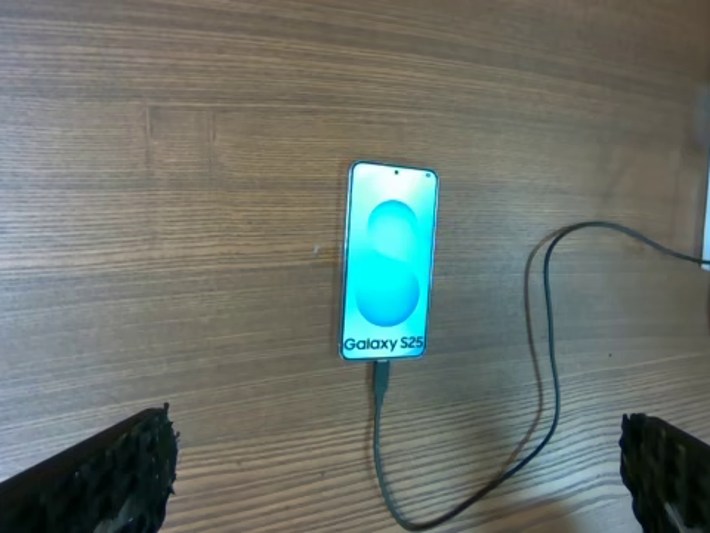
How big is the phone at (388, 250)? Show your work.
Physical size ≈ 14.4 cm
Endpoints: (382, 358), (394, 166)
Size in pixels = √((394 − 382)² + (358 − 166)²) = 192 px
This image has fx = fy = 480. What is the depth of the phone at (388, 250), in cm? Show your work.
Depth = focal length × physical size ÷ size in pixels = 480 × 14.4 ÷ 192 = 36.0 cm
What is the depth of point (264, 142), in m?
0.32
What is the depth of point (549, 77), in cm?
41.3
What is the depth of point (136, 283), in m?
0.30
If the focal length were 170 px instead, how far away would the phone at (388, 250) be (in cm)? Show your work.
Depth = focal length × physical size ÷ size in pixels = 170 × 14.4 ÷ 192 = 12.8 cm
